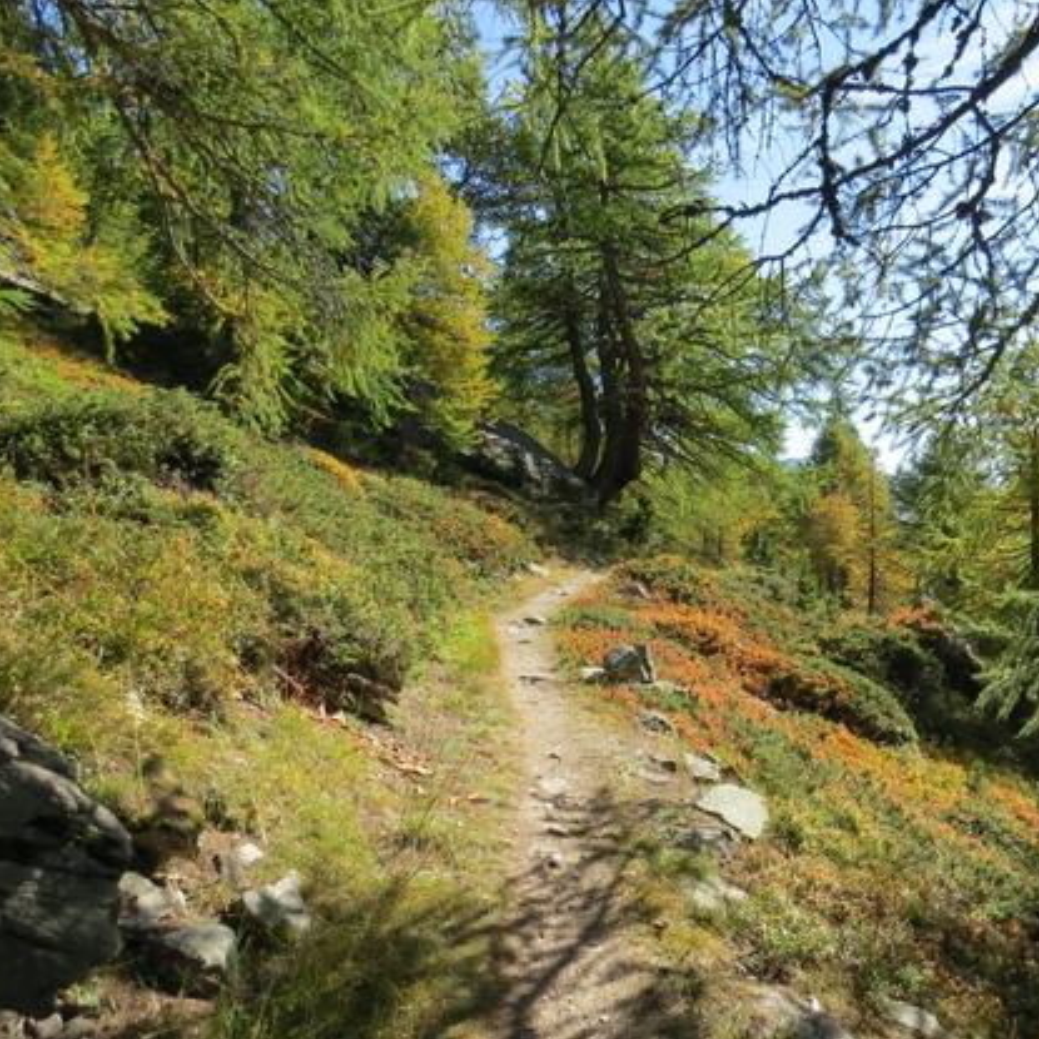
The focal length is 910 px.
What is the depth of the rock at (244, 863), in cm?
515.8
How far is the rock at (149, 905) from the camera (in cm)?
438.7
